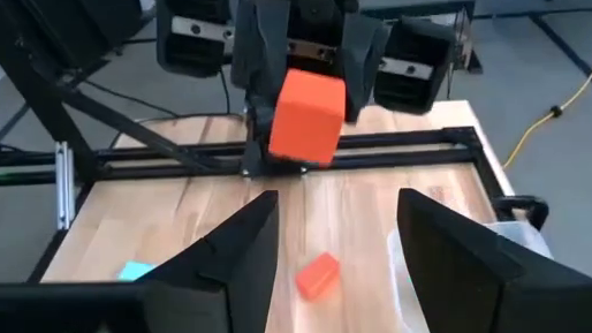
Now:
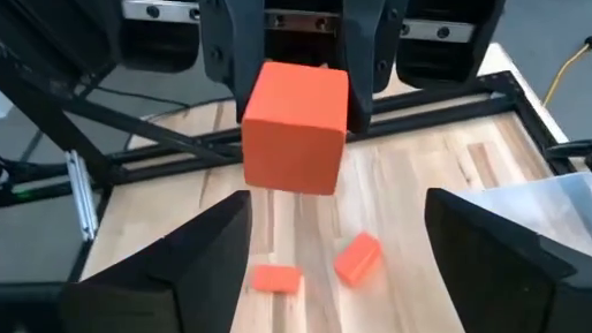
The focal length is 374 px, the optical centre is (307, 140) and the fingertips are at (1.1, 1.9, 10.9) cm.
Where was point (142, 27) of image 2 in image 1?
[178, 40]
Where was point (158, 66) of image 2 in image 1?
[191, 71]
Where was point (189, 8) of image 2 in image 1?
[224, 30]
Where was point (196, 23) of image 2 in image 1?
[225, 42]
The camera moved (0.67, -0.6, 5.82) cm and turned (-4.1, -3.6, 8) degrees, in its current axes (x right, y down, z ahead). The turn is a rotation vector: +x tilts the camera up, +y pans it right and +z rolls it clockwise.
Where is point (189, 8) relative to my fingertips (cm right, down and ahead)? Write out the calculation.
In image 1: (224, 30)
Lens distortion: small
Without the rotation = (224, 30) rotated by (4.1, 3.6, -8) degrees = (230, 13)
Shift in x = 230 − 189 = 41 px
Pixels from centre = 230 − 307 = -77 px
Depth = (focal length × move right − pixels from centre × move ahead) ÷ shift = (374 × 0.67 − (-77) × 5.82) ÷ 41 = (250.58 − (-448.14)) ÷ 41 = 698.72 ÷ 41 = 17.0 cm
Right of the camera = (x − centre x) × depth ÷ focal length = (189 − 307) × 17.0 ÷ 374 = -5.4 cm
Down from the camera = (y − centre y) × depth ÷ focal length = (8 − 140) × 17.0 ÷ 374 = -6.0 cm
From the fingertips = (right, down, depth) − fingertips = (-5.4, -6.0, 17.0) − (1.1, 1.9, 10.9) = (-6.5, -7.9, 6.1) cm
Between the fingers? no
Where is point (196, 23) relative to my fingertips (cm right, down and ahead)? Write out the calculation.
In image 1: (225, 42)
Lens distortion: small
Without the rotation = (225, 42) rotated by (4.1, 3.6, -8) degrees = (233, 25)
Shift in x = 233 − 196 = 37 px
Pixels from centre = 233 − 307 = -74 px
Depth = (focal length × move right − pixels from centre × move ahead) ÷ shift = (374 × 0.67 − (-74) × 5.82) ÷ 37 = (250.58 − (-430.68)) ÷ 37 = 681.26 ÷ 37 = 18.4 cm
Right of the camera = (x − centre x) × depth ÷ focal length = (196 − 307) × 18.4 ÷ 374 = -5.5 cm
Down from the camera = (y − centre y) × depth ÷ focal length = (23 − 140) × 18.4 ÷ 374 = -5.8 cm
From the fingertips = (right, down, depth) − fingertips = (-5.5, -5.8, 18.4) − (1.1, 1.9, 10.9) = (-6.6, -7.7, 7.5) cm
Between the fingers? no
